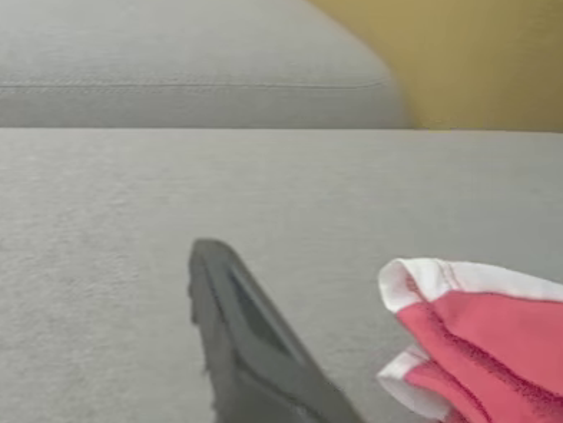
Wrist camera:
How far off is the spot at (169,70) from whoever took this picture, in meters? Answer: Roughly 0.632 m from the viewpoint.
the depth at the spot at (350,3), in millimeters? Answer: Estimated at 902 mm.
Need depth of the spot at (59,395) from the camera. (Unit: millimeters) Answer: Roughly 243 mm.
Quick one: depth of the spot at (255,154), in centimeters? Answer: About 45.1 cm from the camera.
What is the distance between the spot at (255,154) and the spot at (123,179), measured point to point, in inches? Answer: Looks like 3.8 in.
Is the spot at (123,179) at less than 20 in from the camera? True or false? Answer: true
